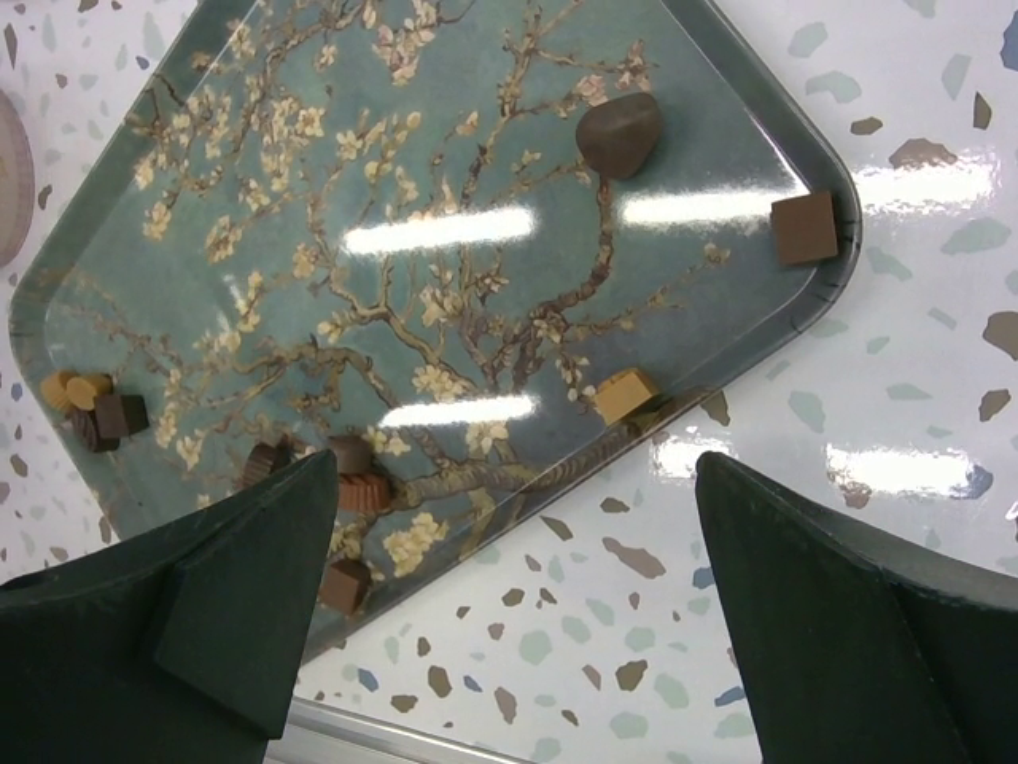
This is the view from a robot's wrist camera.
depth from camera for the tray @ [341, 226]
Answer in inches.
12.5 inches.
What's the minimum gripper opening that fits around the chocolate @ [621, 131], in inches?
1.3 inches.
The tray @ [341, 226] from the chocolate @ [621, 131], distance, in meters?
0.154 meters.
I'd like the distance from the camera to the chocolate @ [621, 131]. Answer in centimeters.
23.5 centimeters.
